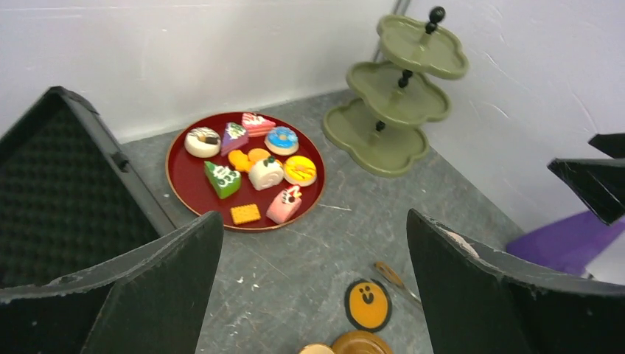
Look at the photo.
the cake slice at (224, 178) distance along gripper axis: 0.28 m
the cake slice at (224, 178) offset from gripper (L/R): left 0.16 m
